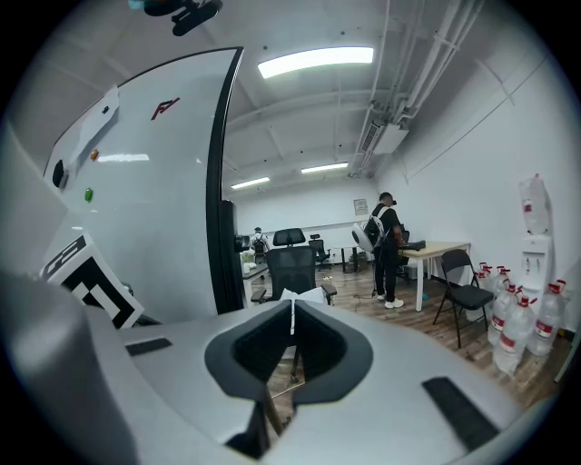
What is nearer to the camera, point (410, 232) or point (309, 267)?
point (309, 267)

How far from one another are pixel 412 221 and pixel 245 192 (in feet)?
17.418

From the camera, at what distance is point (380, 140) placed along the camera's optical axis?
89.07 inches

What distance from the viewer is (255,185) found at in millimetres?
4643

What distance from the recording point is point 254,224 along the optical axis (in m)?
4.801

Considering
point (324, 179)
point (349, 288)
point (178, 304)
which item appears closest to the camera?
point (178, 304)

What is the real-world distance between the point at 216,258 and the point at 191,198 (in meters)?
0.097

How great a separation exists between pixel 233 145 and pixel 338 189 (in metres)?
3.510

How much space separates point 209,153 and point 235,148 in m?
3.804

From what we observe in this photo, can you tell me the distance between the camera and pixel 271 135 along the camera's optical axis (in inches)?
108.69

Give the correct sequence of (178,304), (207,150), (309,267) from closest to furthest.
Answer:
(178,304) → (207,150) → (309,267)

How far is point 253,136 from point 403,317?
4.320 metres

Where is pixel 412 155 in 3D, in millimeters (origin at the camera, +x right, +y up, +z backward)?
(2546, 1660, -2155)

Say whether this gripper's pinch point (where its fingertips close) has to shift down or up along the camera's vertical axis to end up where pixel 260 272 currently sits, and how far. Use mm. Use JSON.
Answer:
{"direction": "down", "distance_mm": 447}

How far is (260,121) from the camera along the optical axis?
2.308 meters

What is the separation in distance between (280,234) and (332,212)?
3401mm

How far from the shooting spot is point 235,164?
12.363 ft

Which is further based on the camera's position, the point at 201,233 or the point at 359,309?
the point at 359,309

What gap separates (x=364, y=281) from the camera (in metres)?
2.846

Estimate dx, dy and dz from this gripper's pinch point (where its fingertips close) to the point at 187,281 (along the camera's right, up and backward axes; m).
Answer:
(-0.147, -0.018, -0.056)

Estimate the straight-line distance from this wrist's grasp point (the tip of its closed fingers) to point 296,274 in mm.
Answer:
1210

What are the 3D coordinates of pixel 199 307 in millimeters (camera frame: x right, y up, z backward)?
(-139, -109, -162)

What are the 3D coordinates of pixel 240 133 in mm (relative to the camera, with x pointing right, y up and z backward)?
(-1216, 2257, -2573)

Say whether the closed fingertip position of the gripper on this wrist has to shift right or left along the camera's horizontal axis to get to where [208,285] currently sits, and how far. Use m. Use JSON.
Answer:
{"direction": "left", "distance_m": 0.114}

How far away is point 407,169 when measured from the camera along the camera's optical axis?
2472mm

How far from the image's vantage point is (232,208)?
172mm

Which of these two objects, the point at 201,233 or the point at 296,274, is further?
the point at 296,274
